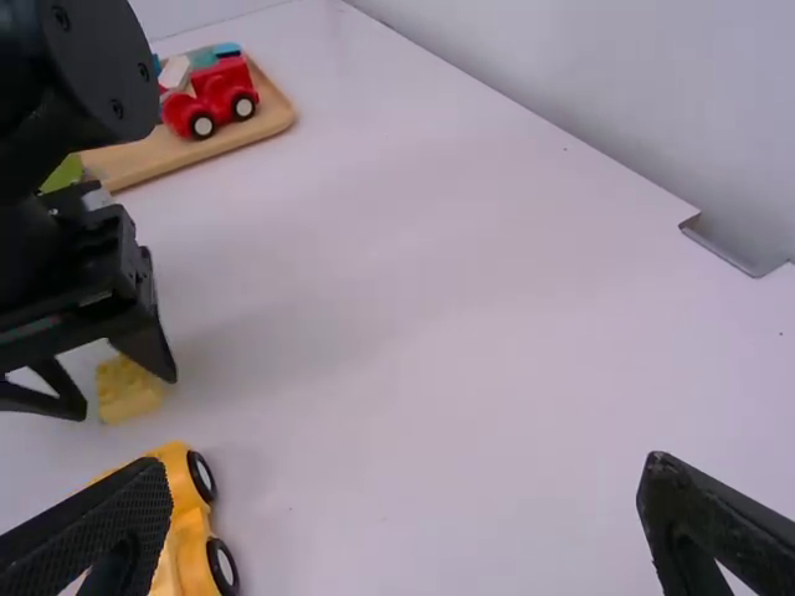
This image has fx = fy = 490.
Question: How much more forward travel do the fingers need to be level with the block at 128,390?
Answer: 159 millimetres

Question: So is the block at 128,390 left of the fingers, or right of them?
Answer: left

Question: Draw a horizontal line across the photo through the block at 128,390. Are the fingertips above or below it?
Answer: below

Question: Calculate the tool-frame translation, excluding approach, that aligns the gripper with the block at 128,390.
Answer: 158 millimetres to the left / 95 millimetres down

